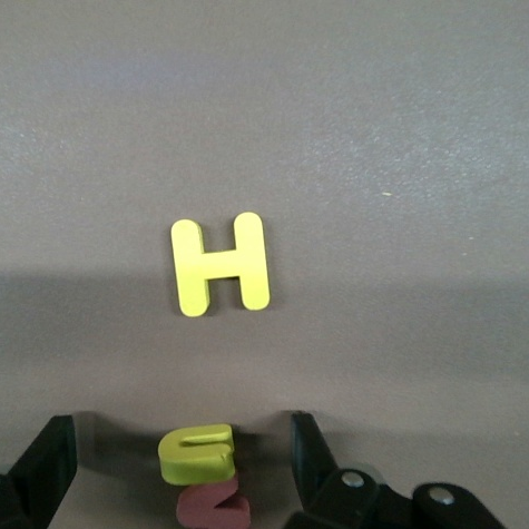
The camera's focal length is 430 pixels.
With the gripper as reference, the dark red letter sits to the right.
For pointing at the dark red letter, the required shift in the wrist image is down.
